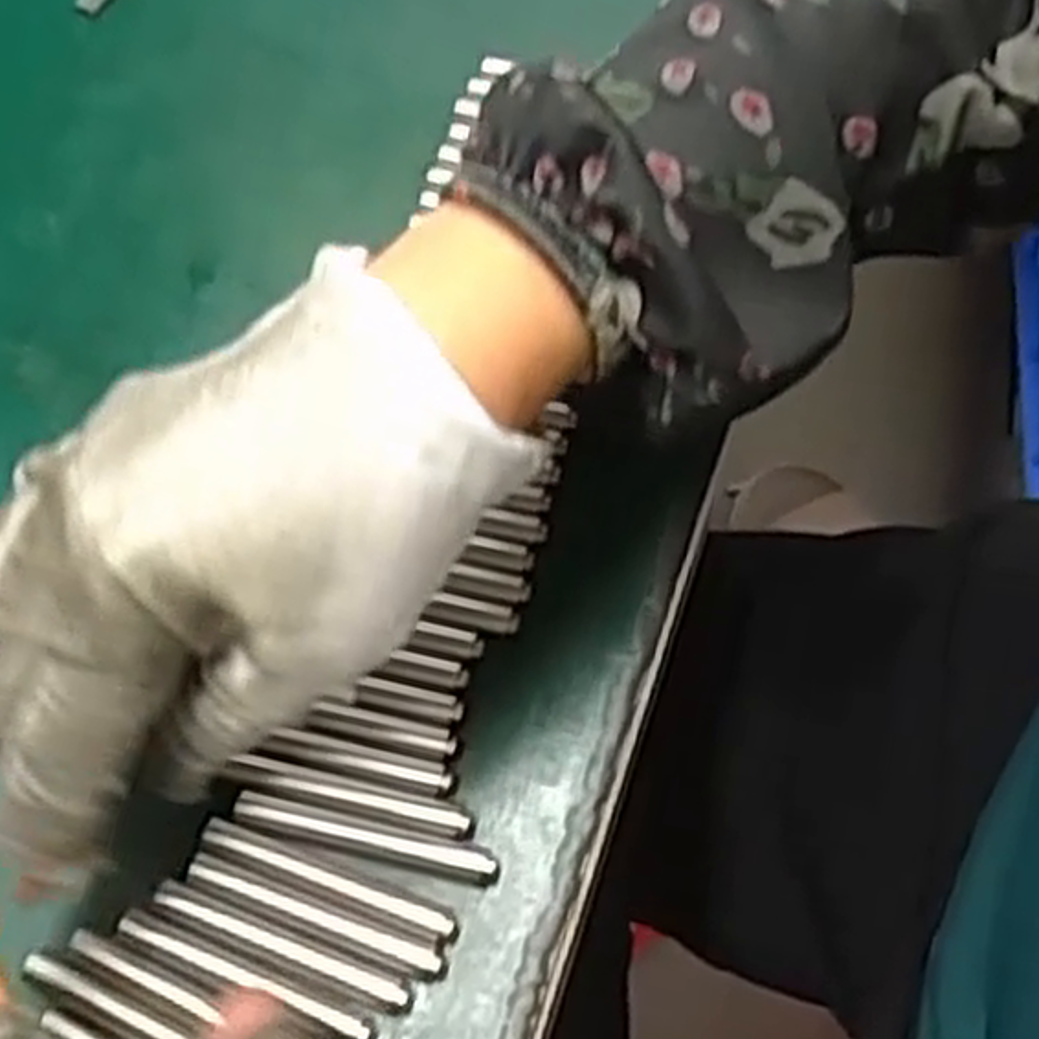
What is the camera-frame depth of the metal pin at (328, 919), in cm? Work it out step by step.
Edge pixels: (189, 867), (443, 972)
True span parallel to the image plane ≈ 5.8 cm
Apparent span = sqrt((443 - 189)^2 + (972 - 867)^2) = 275 px
Focal length ≈ 1420 px
Depth = focal length * true span / apparent span = 1420 * 5.8 / 275 = 29.9 cm
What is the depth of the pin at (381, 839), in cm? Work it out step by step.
Edge pixels: (232, 807), (500, 871)
True span parallel to the image plane ≈ 6.0 cm
Apparent span = sqrt((500 - 232)^2 + (871 - 807)^2) = 276 px
Depth = focal length * true span / apparent span = 1420 * 6.0 / 276 = 30.9 cm
